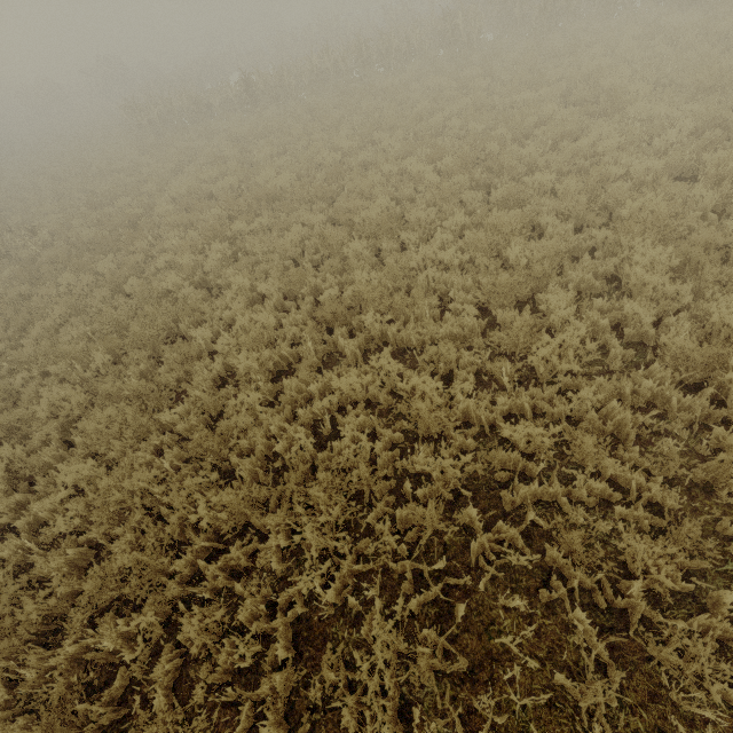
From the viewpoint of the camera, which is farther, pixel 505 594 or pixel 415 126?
pixel 415 126

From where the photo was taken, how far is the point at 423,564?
12.3 feet

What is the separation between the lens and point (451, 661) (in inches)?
126

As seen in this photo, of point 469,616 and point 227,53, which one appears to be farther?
point 227,53

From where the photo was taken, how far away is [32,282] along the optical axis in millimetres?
10328

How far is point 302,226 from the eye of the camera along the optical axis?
30.8 feet

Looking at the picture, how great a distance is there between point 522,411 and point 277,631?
3.56 m

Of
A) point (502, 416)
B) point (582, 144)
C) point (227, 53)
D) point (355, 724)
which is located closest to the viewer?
point (355, 724)

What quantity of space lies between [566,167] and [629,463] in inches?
261

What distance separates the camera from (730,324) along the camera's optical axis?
13.8 feet

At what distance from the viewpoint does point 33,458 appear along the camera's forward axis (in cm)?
552

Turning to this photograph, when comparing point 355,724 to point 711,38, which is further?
point 711,38

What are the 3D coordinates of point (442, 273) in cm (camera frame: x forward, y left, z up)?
(659, -137, 168)

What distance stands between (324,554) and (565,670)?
92.7 inches

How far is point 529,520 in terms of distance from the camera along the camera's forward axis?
3.78m

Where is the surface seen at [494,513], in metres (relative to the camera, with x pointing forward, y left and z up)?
(3.90, -1.36, -1.57)

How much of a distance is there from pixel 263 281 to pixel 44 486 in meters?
4.94

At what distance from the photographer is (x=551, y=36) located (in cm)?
1441

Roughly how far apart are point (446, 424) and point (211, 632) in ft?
10.6

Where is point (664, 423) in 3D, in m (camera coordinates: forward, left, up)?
(4.00, -3.25, -0.62)

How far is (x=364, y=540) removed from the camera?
3.69 m

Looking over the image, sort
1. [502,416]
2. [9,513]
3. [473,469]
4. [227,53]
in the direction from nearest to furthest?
[473,469], [502,416], [9,513], [227,53]
